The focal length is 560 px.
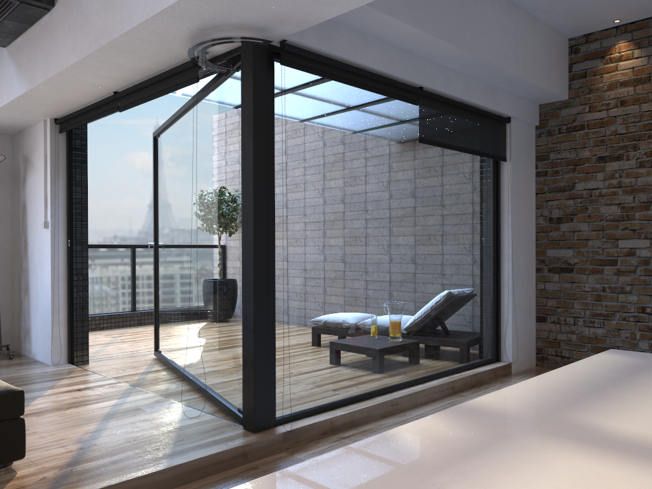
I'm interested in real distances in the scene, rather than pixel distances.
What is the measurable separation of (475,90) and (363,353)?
2.15m

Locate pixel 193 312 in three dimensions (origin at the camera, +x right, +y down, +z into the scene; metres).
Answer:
(-0.95, 0.43, 4.05)

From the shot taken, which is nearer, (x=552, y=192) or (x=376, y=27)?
(x=376, y=27)

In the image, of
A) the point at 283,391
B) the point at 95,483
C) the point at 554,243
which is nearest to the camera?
the point at 95,483

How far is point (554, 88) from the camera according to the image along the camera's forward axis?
15.2 feet

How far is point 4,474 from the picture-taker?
2.41m

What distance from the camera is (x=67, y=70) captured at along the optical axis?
3446 mm

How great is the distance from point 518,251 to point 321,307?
7.41 feet

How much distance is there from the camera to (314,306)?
10.8 feet

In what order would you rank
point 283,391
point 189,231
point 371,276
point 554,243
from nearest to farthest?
point 283,391 < point 371,276 < point 189,231 < point 554,243

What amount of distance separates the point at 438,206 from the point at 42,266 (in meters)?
3.33

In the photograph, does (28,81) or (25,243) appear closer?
(28,81)

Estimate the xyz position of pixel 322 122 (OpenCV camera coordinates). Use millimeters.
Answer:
(-21, -771, 3334)

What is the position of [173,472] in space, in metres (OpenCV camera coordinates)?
(-0.67, 0.97, 2.50)

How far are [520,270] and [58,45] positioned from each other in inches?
152

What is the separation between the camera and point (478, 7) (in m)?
3.77

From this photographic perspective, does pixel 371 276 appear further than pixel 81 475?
Yes

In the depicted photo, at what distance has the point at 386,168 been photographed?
376 cm

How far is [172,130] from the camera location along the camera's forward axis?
4.60 meters

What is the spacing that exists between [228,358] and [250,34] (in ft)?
5.99

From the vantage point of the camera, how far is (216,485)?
2.53m

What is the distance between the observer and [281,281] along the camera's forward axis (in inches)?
123

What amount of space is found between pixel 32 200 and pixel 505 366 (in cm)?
433
